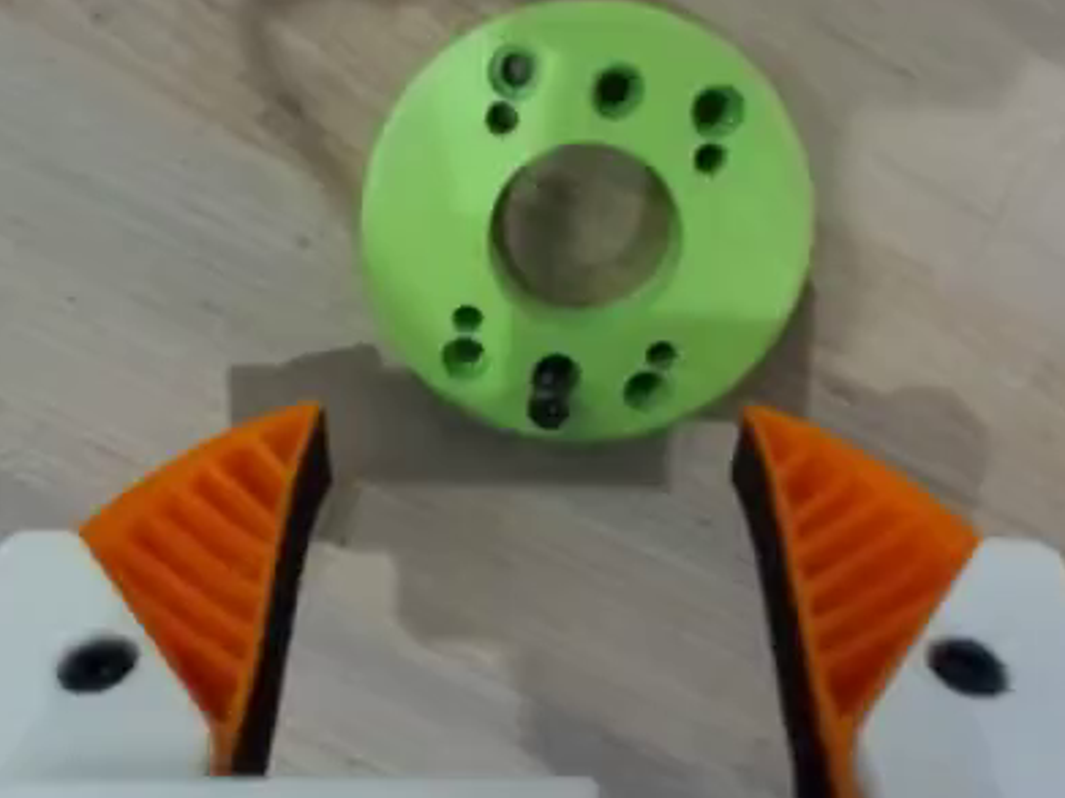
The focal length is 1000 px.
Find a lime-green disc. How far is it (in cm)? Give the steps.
Pixel: (586, 72)
Opposite edges: (363, 220), (810, 220)
Apparent span = 810 - 363 = 447 px
Real span ≈ 8.7 cm
Depth = focal length · real span / apparent span = 1000 · 8.7 / 447 = 19.5 cm
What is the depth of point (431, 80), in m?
0.187
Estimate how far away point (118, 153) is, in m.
0.212
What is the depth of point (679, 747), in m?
0.258
